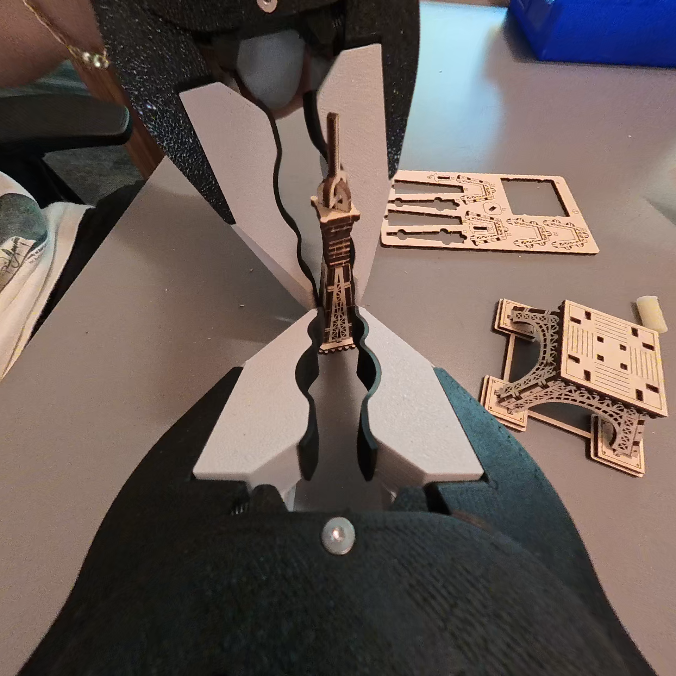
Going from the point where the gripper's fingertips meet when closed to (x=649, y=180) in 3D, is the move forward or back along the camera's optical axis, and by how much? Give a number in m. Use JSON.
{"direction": "forward", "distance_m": 0.106}

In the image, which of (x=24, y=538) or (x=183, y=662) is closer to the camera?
(x=183, y=662)

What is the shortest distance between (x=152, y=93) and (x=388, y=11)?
0.08 meters

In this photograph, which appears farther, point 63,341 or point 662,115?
point 662,115

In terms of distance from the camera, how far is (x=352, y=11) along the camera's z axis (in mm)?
86

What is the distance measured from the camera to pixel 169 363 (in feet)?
0.56

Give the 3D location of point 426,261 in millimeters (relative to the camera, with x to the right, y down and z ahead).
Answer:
(66, -57, 212)

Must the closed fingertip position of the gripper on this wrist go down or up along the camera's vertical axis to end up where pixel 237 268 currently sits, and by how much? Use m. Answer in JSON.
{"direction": "up", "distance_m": 0.036}

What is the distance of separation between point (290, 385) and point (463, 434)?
0.163 ft

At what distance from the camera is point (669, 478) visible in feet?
0.49

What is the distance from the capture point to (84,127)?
0.33 metres

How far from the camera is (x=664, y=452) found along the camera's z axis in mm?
154

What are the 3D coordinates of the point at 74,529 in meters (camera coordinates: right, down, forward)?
(-0.124, 0.090, 0.133)

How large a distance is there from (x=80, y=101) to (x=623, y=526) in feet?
2.06

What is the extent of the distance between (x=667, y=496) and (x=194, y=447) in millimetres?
224

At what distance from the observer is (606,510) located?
0.14 meters

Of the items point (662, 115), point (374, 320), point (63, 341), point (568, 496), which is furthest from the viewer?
point (662, 115)

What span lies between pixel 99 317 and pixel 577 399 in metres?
0.28

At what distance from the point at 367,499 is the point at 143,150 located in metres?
0.97

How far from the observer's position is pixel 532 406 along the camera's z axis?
0.15 meters

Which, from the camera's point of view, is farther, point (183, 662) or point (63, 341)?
point (63, 341)

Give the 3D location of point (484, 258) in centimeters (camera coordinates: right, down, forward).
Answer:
(11.0, -6.0, 21.4)

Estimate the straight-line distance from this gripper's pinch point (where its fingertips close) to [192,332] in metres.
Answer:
0.10

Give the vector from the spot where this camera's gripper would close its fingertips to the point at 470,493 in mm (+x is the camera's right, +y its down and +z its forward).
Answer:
(28, 47, -93)

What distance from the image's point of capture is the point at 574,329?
14.5cm

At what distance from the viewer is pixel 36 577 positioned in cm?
12.5

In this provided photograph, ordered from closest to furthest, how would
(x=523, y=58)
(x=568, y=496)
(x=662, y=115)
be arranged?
(x=568, y=496)
(x=662, y=115)
(x=523, y=58)
